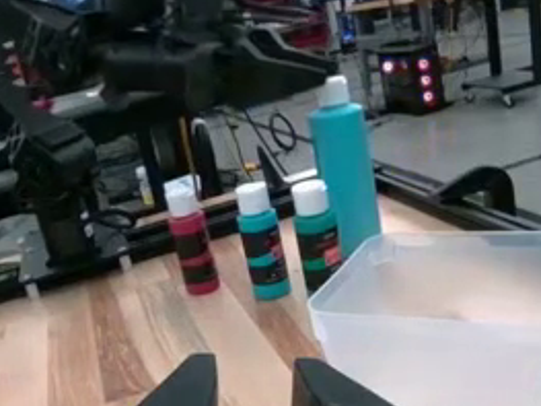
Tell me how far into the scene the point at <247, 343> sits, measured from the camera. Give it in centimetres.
52.0 cm
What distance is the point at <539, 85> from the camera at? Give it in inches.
193.5 in
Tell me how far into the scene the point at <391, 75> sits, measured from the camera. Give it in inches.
186.9 in
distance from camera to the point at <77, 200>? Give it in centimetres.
72.9 cm
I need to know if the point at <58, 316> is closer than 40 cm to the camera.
no
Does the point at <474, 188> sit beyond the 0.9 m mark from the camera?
no
